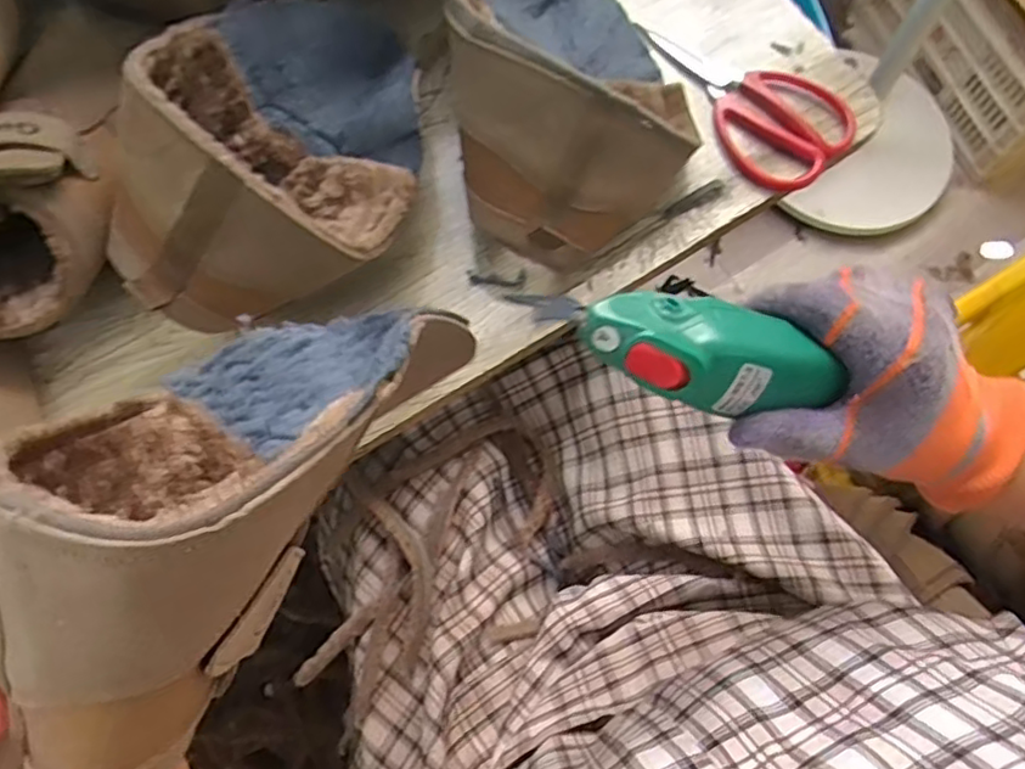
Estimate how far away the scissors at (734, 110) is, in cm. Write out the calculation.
Opposite edges: (652, 48), (854, 111)
Physical size across the line of sight ≈ 16.4 cm
Size in pixels = √((854 - 652)² + (111 - 48)²) = 212 px
Focal length ≈ 730 px
Distance = focal length × physical size / size in pixels = 730 × 16.4 / 212 = 56.5 cm
